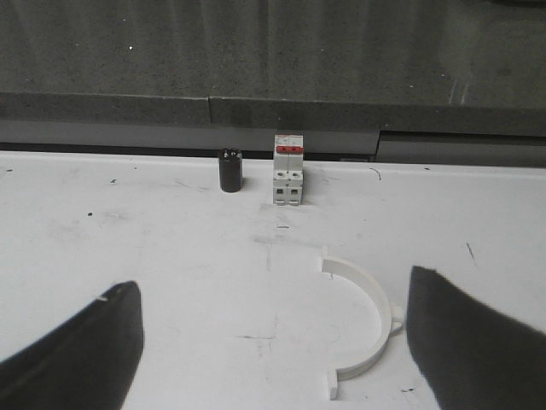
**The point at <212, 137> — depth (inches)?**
Roughly 23.1 inches

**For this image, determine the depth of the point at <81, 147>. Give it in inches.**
Roughly 24.0 inches

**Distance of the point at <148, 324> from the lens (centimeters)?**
Roughly 39.6 centimeters

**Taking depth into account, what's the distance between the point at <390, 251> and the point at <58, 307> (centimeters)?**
Roughly 34.6 centimeters

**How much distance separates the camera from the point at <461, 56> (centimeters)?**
Roughly 62.9 centimeters

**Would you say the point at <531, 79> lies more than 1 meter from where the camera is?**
No

